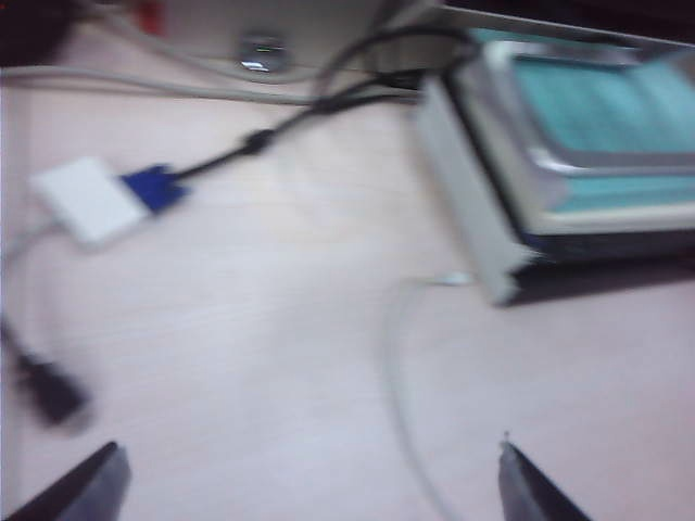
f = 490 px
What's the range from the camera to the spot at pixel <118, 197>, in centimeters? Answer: The spot at pixel <118, 197> sits about 31.3 centimeters away.
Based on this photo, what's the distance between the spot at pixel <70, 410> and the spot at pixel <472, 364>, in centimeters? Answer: 25.1 centimeters
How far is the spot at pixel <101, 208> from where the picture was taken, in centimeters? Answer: The spot at pixel <101, 208> sits about 30.5 centimeters away.
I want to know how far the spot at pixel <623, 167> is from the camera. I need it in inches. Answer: Close to 14.4 inches.
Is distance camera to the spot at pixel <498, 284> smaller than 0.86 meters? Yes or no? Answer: Yes.
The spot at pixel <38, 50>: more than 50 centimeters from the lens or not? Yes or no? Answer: No.
